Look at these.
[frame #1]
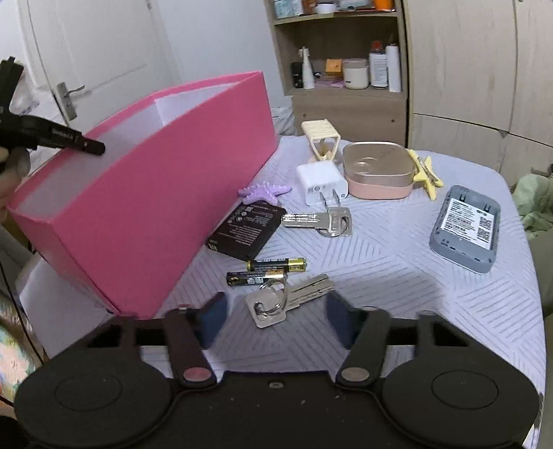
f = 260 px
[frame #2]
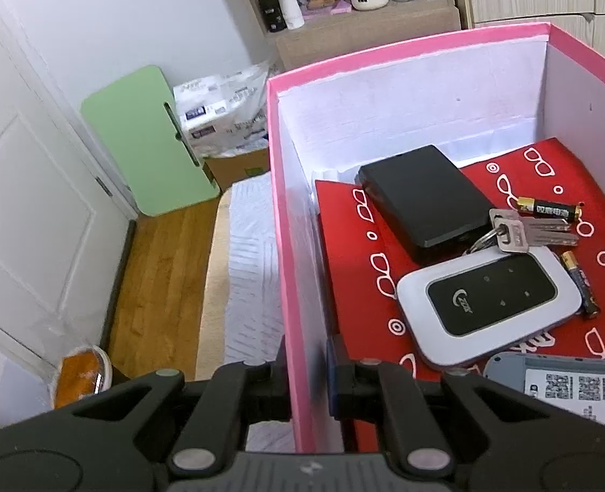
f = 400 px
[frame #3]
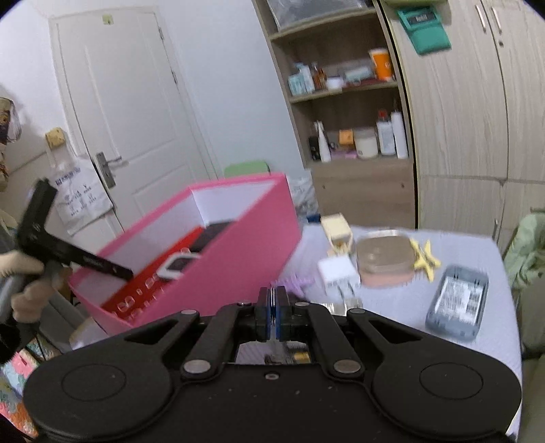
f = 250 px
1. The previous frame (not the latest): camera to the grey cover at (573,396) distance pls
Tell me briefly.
The camera is 14.3 cm from the grey cover at (573,396).
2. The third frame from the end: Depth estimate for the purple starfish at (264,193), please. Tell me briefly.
That's 25.7 cm.
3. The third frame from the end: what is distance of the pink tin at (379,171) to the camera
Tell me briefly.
22.9 cm or so.
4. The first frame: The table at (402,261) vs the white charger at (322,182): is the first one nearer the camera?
yes
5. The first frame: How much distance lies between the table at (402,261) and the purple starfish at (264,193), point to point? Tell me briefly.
Straight line: 14.2 cm.
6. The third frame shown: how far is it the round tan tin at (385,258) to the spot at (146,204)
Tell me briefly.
I get 135.0 cm.
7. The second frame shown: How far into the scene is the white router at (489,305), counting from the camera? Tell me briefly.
Estimated at 18.7 cm.
